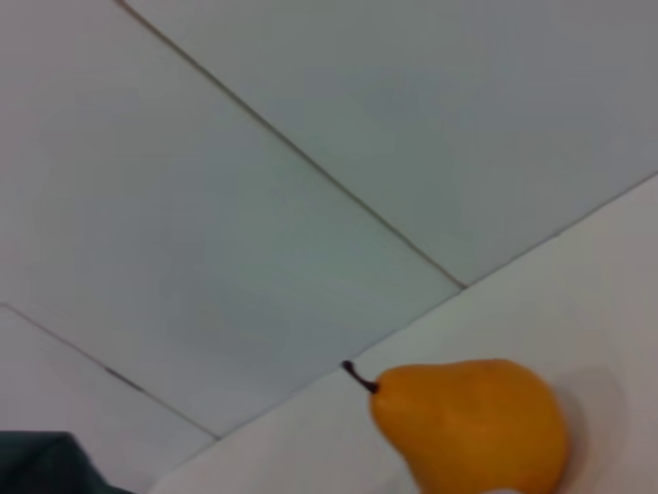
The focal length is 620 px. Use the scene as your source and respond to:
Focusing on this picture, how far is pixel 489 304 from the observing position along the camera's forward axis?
1.314ft

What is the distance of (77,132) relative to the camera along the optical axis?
1.347ft

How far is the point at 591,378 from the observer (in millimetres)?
286

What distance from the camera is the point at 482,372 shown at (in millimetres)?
273

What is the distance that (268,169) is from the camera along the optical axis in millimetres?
400

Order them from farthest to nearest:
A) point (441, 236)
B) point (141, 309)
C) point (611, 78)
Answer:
point (141, 309) → point (441, 236) → point (611, 78)

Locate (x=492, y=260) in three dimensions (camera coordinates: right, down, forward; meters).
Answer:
(0.105, 0.008, 0.415)

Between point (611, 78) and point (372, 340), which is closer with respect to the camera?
point (611, 78)

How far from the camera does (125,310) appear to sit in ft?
1.721

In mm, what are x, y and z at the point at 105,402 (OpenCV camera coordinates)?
(-233, 155, 634)

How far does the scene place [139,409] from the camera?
627 millimetres

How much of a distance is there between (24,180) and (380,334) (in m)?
0.285

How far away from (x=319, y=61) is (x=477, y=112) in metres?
0.093

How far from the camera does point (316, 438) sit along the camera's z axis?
48.0cm

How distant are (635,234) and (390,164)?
141 mm

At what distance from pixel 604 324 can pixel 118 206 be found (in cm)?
32.5

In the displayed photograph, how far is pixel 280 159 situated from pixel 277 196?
2.9cm

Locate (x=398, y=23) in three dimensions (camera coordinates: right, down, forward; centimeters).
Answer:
(3.2, -11.8, 32.6)

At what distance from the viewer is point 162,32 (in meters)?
0.353

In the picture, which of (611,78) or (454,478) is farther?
(611,78)

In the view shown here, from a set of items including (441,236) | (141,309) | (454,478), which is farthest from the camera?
(141,309)

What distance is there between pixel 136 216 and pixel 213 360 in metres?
0.161
